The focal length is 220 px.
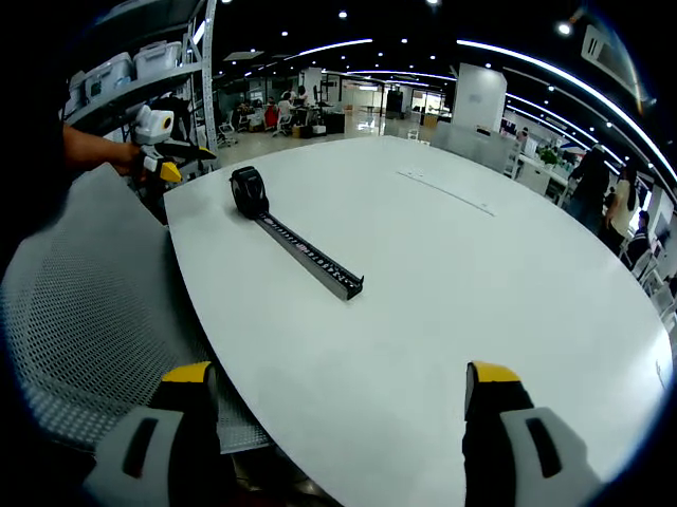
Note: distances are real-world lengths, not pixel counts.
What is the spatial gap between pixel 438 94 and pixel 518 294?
628.3 cm

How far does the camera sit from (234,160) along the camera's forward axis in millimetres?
3085

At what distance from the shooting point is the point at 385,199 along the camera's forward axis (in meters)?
0.45

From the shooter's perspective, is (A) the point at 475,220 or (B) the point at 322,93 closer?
(A) the point at 475,220

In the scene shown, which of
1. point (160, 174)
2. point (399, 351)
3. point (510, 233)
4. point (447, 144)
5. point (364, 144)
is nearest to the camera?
point (399, 351)

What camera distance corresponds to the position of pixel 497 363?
0.18 meters

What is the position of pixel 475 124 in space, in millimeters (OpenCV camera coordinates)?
(2832, -2907, 3401)

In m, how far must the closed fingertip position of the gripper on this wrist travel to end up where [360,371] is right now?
0.07

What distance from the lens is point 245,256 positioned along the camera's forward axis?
30.1cm

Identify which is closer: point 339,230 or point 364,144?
point 339,230

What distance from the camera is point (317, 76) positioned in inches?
176.27

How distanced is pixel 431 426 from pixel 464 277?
20.7cm

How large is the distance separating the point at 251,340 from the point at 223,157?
162.02 inches

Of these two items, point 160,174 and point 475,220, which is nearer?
point 160,174

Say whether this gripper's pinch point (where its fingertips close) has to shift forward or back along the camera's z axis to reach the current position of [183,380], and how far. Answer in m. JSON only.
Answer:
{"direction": "back", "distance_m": 0.052}

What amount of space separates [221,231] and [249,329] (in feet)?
0.69

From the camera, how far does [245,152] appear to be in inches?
133.14

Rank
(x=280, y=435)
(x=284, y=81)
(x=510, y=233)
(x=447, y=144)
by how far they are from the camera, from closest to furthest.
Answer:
(x=280, y=435) → (x=510, y=233) → (x=447, y=144) → (x=284, y=81)

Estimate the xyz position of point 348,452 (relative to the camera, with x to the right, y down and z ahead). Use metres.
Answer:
(0.006, 0.152, 0.130)

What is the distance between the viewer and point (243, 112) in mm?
4474

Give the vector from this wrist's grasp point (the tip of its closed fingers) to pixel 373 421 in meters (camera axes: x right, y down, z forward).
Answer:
(0.024, 0.072, 0.025)

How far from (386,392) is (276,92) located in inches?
272.15

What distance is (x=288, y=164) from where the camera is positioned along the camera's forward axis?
2.037 feet

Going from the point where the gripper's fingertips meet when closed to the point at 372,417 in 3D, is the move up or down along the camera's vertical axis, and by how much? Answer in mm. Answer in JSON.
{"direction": "down", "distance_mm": 69}

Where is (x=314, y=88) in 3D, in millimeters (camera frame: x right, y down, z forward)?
(-702, -4687, 4650)

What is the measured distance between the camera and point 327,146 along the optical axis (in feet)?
2.66

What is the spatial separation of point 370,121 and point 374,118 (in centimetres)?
16.5
